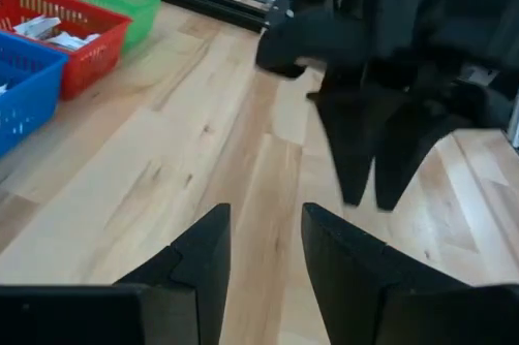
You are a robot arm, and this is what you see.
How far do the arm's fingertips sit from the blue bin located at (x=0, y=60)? 29.9 centimeters.
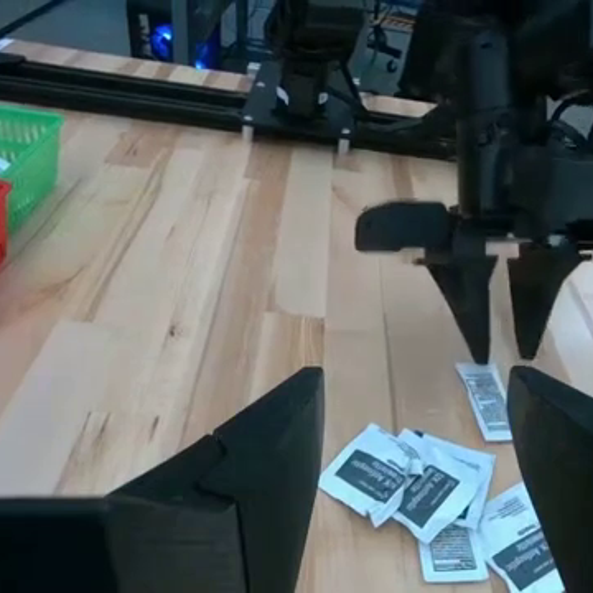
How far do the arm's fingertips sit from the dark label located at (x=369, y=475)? 20.2 centimeters.
